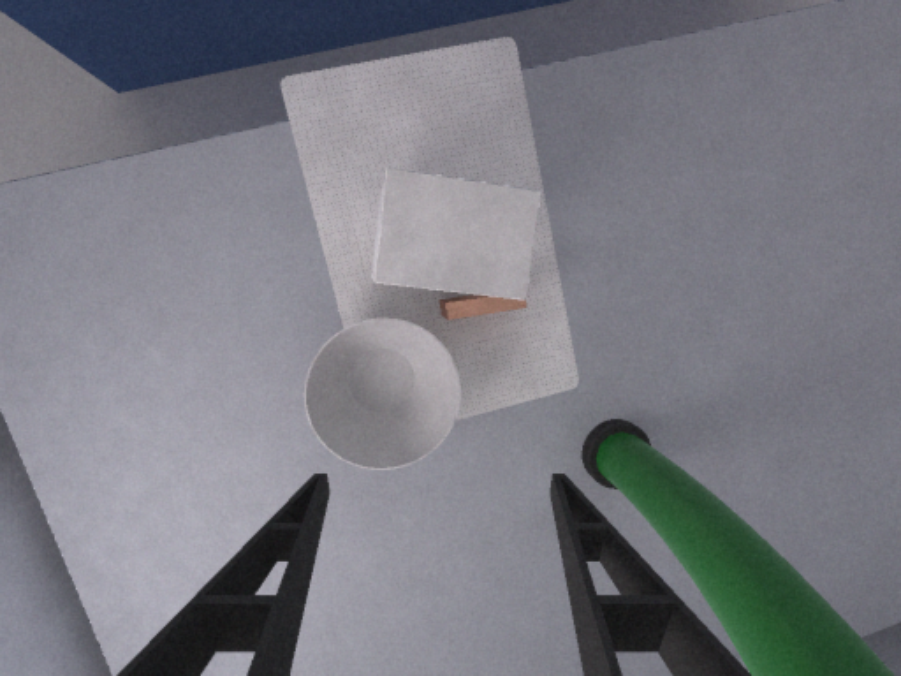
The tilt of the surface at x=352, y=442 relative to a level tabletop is 64 degrees.
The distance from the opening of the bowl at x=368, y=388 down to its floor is 75 millimetres.
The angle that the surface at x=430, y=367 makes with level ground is 56 degrees.
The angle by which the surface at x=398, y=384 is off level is 0 degrees.
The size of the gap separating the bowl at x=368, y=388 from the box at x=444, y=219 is 40 millimetres.
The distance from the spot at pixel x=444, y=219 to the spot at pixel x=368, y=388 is 312 millimetres.
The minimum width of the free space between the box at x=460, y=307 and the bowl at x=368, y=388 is 28 millimetres.
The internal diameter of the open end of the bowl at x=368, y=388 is 161 millimetres.
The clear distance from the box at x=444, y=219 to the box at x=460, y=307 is 11 millimetres.
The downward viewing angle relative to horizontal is 78 degrees.
